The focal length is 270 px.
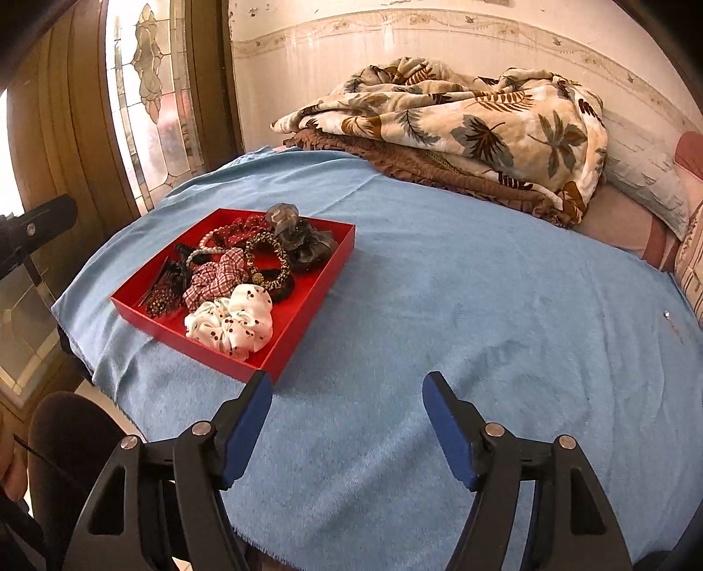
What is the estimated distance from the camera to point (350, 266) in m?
0.338

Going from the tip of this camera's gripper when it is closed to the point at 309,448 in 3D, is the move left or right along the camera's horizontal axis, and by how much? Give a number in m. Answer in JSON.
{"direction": "left", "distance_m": 0.028}

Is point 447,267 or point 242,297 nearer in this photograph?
point 242,297

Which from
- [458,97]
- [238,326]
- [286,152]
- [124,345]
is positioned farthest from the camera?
[286,152]

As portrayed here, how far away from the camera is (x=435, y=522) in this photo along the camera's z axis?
132mm

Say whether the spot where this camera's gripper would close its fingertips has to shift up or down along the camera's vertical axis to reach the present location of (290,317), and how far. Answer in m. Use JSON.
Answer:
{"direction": "up", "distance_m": 0.024}

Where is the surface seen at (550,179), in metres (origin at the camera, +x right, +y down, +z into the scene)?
(0.462, -0.284, 0.434)

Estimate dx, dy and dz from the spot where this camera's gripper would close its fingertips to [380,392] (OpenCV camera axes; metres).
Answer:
(0.026, 0.035, 0.082)

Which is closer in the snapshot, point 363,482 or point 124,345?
point 363,482

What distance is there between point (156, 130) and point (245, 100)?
0.456m

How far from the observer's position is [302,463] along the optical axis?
170 mm

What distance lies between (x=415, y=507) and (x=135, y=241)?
0.605 m

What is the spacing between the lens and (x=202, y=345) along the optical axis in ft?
0.649

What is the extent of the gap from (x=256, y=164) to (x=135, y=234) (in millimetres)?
370

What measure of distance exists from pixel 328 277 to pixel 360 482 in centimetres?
20.5

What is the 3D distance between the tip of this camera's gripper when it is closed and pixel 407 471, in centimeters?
9.7

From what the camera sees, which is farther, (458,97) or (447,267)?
(458,97)

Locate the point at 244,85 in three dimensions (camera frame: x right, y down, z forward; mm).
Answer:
(-468, -1007, 869)

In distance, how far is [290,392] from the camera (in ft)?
0.693

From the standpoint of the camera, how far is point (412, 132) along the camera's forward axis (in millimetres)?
502

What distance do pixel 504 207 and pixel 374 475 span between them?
0.591 m

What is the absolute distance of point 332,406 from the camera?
203 mm

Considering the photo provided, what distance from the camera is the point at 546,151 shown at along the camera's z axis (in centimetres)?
38.7

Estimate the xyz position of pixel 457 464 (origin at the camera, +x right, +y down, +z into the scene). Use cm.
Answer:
(3.4, 4.9, 6.8)

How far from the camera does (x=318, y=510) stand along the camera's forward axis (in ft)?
0.475

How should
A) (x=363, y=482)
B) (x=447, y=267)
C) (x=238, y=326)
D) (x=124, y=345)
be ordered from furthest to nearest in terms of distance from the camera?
(x=447, y=267)
(x=124, y=345)
(x=238, y=326)
(x=363, y=482)

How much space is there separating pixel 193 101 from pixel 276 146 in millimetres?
464
